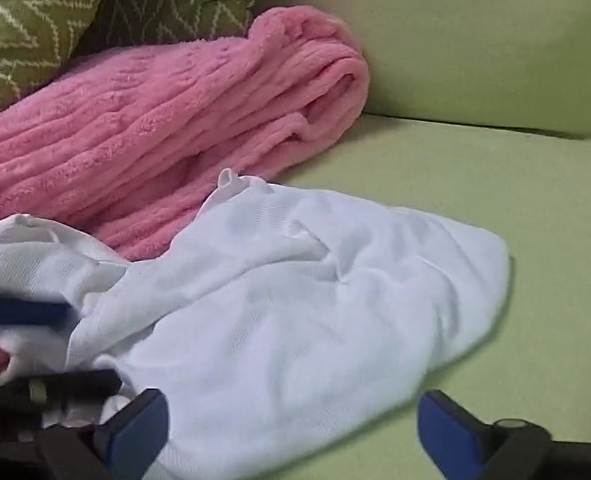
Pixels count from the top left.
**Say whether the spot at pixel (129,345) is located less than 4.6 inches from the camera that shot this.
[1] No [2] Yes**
1

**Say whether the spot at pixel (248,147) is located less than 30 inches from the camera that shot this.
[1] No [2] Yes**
2

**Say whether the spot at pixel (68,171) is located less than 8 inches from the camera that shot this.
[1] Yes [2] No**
2

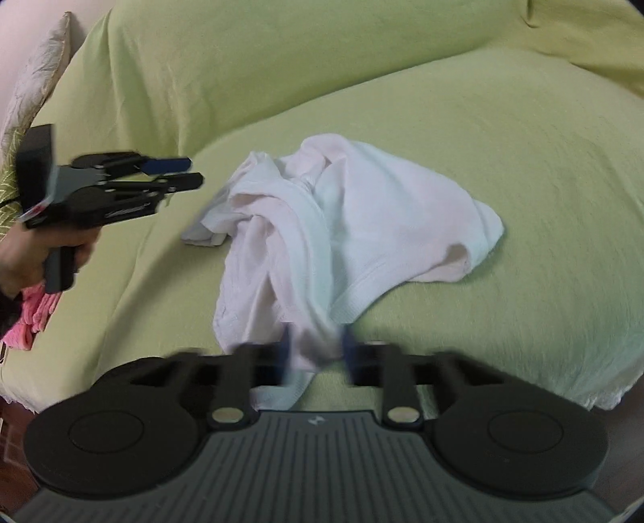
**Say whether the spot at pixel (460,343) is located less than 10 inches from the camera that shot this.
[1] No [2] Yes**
2

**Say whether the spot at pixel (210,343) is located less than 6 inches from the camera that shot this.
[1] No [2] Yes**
1

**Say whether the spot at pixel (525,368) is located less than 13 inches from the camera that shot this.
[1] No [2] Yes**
2

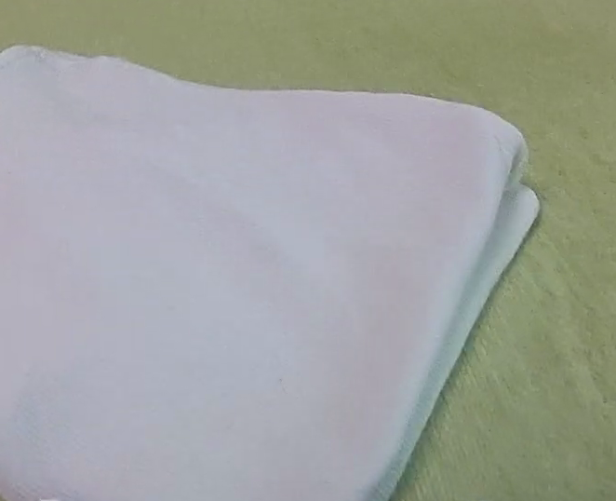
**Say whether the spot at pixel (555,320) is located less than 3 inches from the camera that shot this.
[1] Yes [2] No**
2

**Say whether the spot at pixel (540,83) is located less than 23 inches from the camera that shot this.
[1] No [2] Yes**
2

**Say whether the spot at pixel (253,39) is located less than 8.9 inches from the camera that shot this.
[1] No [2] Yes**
1

